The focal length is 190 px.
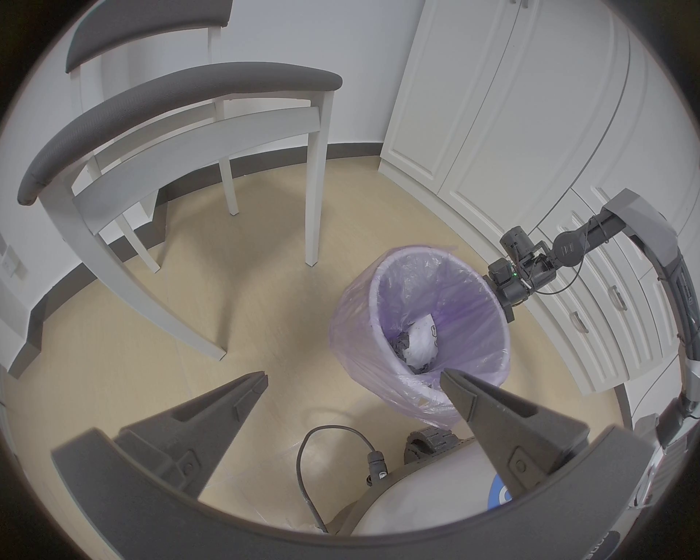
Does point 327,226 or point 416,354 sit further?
point 327,226

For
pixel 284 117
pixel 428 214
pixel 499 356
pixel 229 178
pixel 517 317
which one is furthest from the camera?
pixel 428 214

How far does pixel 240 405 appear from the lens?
6.7cm

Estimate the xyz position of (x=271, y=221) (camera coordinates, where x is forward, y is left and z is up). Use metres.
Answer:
(0.595, 0.261, 0.203)

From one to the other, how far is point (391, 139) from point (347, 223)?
55.7 centimetres

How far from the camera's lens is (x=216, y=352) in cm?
32.2

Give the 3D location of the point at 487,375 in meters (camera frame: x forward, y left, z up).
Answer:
(0.196, -0.180, -0.122)

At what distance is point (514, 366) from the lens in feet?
1.48

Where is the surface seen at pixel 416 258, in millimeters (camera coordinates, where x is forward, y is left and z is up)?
(281, -105, 35)

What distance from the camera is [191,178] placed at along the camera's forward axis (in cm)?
58.4

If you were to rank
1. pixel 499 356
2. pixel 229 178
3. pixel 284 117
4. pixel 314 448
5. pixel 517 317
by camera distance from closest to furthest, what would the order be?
pixel 284 117, pixel 499 356, pixel 314 448, pixel 229 178, pixel 517 317

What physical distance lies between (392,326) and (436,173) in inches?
28.32

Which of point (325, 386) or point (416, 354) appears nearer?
point (416, 354)

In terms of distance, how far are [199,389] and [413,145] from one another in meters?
1.12

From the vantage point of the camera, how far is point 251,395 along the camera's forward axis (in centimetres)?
7.7

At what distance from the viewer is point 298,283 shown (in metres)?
0.48

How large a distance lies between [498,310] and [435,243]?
0.50 metres

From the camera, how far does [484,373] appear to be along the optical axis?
0.20 m

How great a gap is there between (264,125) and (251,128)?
18 millimetres

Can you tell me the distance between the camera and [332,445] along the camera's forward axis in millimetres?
296

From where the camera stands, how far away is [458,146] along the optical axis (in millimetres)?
568

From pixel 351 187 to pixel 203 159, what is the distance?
76.0cm

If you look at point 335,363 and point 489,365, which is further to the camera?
point 335,363
